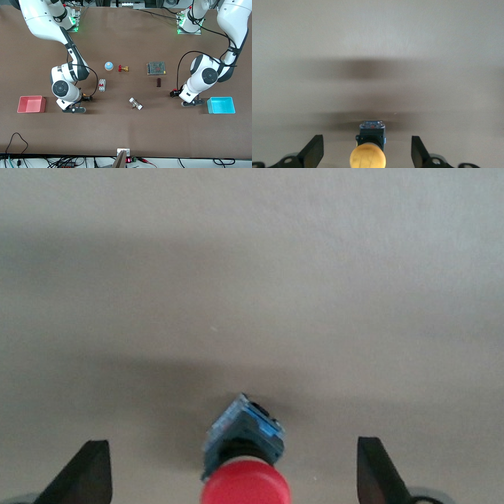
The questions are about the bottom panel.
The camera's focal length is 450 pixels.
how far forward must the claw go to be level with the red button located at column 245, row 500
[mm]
31 mm
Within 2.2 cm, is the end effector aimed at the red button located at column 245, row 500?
Nope
